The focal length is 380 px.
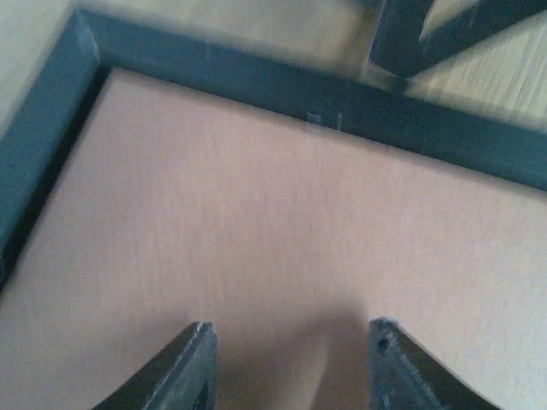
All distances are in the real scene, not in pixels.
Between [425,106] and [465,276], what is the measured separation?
0.166 feet

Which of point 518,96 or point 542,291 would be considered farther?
point 518,96

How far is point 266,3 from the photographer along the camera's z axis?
150 mm

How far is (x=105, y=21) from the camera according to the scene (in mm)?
122

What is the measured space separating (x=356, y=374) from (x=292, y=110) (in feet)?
0.244

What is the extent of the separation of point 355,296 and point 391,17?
0.072 m

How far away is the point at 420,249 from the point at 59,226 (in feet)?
0.343

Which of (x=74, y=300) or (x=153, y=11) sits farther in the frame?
(x=153, y=11)

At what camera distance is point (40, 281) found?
110 millimetres

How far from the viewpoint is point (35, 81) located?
119 millimetres

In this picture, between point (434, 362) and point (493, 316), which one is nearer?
point (434, 362)

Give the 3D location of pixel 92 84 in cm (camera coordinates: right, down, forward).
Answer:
(-5.6, -3.7, 11.9)

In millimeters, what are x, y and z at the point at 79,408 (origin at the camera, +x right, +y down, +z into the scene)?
(-50, 53, 100)

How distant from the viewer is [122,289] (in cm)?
10.8

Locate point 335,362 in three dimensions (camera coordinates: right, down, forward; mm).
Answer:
(16, 41, 98)

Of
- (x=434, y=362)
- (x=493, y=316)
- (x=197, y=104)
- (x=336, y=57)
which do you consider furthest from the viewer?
(x=336, y=57)

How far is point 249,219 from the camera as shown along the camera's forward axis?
0.111m

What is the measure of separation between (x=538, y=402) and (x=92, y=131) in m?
0.146

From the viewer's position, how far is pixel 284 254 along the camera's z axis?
107 mm

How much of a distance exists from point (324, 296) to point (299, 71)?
0.215 ft

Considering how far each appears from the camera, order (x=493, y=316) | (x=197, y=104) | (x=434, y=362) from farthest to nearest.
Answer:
(x=197, y=104), (x=493, y=316), (x=434, y=362)

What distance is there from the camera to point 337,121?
11.2 centimetres

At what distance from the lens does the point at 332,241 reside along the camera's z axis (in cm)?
10.8
